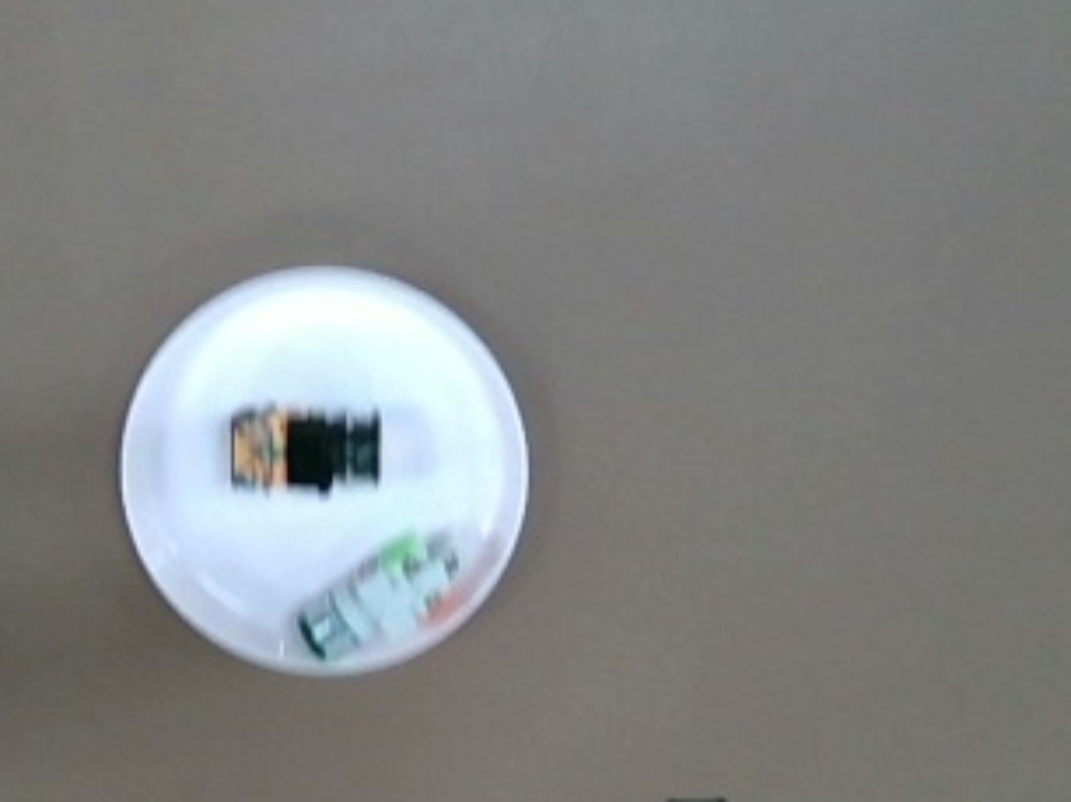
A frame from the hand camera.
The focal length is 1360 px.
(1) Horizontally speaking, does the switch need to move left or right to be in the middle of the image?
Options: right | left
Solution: right
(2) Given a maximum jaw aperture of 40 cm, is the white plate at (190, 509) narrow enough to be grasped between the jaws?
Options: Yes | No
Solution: Yes
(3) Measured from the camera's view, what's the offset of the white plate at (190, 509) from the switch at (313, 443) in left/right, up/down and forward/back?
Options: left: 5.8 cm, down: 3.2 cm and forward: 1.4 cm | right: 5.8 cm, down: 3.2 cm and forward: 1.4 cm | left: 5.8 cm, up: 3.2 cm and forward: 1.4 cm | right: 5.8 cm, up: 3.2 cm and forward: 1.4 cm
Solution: left: 5.8 cm, down: 3.2 cm and forward: 1.4 cm
